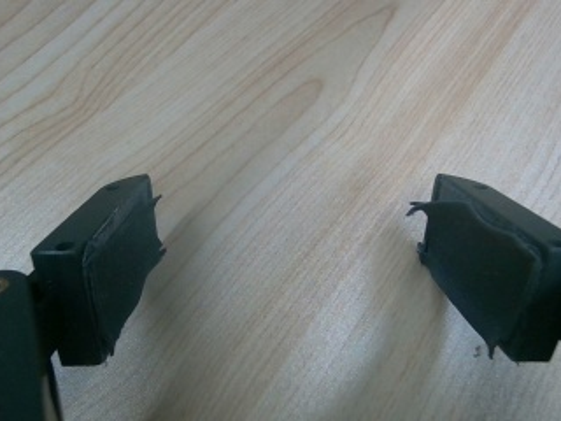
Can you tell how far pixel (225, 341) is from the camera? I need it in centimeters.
Around 9.6 centimeters
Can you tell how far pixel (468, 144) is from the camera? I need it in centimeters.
Around 12.4 centimeters
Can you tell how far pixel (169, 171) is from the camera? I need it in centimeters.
Around 11.5 centimeters
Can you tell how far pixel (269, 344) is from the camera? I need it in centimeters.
Around 9.6 centimeters
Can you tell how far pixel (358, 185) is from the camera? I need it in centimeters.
Around 11.6 centimeters
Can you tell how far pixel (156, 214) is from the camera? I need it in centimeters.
Around 10.9 centimeters
